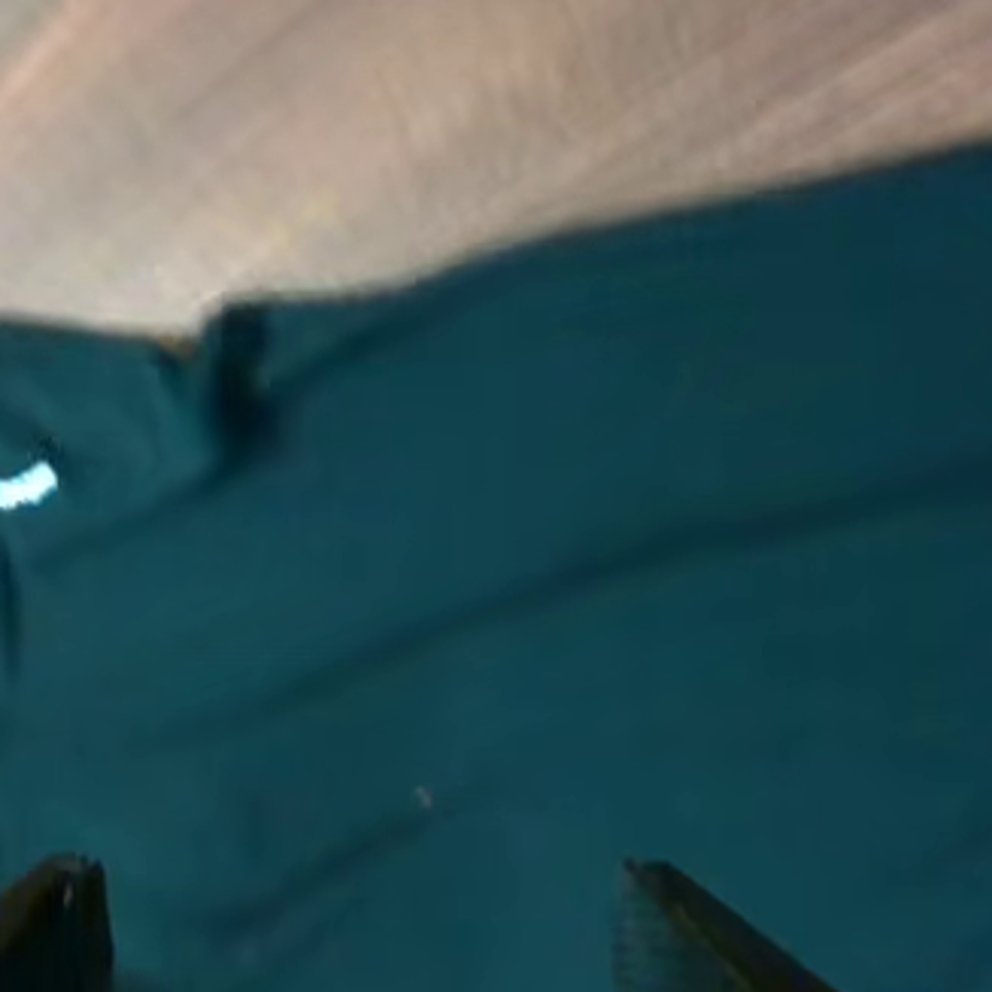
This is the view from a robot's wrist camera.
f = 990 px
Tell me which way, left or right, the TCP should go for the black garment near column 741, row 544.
right
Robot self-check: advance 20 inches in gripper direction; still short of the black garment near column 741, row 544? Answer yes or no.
no
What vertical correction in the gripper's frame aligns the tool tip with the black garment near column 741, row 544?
2.0 inches down
